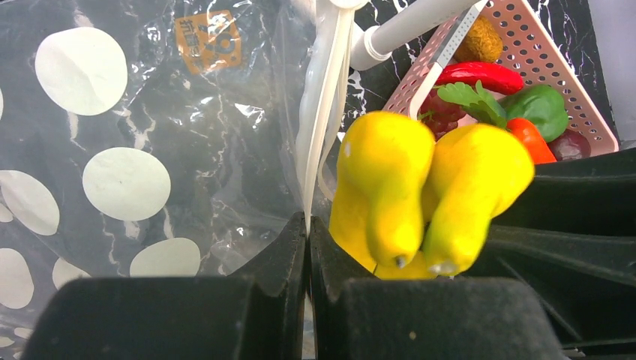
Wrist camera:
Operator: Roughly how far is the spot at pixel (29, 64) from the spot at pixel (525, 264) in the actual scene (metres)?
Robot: 0.341 m.
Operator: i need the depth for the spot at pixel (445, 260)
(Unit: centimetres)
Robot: 7.2 cm.
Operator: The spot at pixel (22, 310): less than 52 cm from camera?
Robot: Yep.
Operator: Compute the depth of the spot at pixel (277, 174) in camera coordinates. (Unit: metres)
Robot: 0.320 m.
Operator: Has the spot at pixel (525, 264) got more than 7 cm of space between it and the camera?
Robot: Yep.
